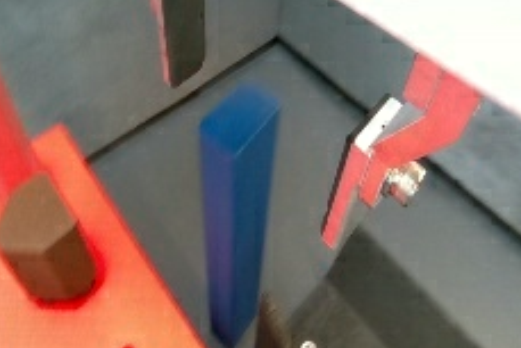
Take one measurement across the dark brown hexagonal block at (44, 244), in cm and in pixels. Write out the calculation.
Actual size ≈ 3.9 cm
Opposite edges: (9, 267), (76, 224)
Size in the image = sqrt((76 - 9)^2 + (267 - 224)^2) = 80 px
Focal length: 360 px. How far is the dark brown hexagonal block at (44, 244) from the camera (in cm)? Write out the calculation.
Distance = focal length * actual size / size in the image = 360 * 3.9 / 80 = 17.6 cm
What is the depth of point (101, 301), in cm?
22.0
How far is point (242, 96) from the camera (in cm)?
15.7
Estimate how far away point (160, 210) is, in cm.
31.7
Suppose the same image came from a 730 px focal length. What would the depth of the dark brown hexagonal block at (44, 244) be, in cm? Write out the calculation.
Distance = focal length * actual size / size in the image = 730 * 3.9 / 80 = 35.6 cm
